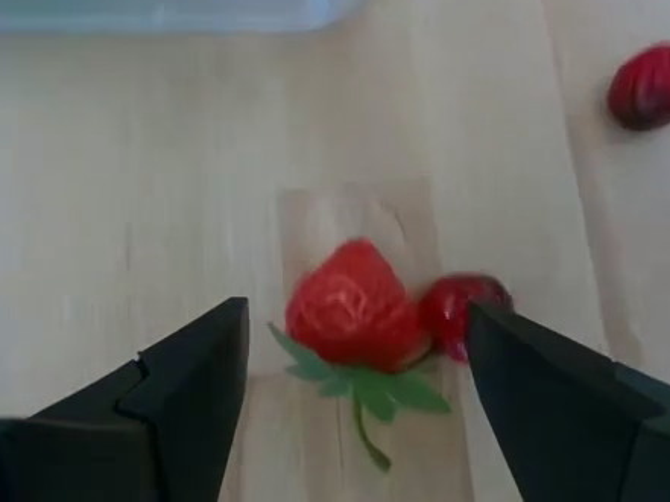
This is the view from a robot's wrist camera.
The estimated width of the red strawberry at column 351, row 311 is 31 mm.
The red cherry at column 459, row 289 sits 121 mm from the camera.
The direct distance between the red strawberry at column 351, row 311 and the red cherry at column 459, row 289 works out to 31 mm.
